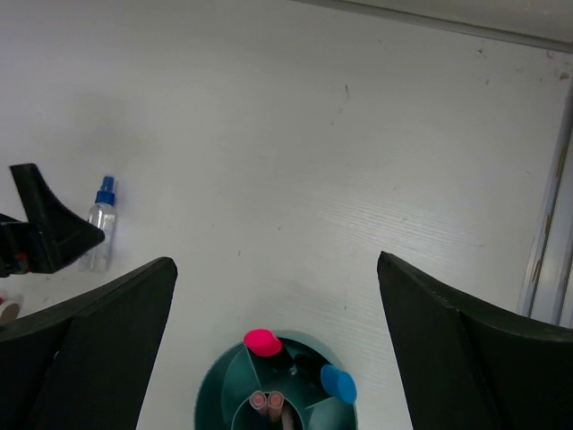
Question: Less than 110 cm between the lens and pixel 299,194? (yes/no)
Answer: Yes

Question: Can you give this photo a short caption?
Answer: Gripper above a desk organiser

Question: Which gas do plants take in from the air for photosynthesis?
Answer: Carbon dioxide

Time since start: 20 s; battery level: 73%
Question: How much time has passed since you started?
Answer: 20 seconds have passed since the start.

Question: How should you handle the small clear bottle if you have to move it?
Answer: Grip gently and keep it upright

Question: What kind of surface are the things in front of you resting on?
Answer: They are resting on a plain, pale, flat surface with a few marks on it.

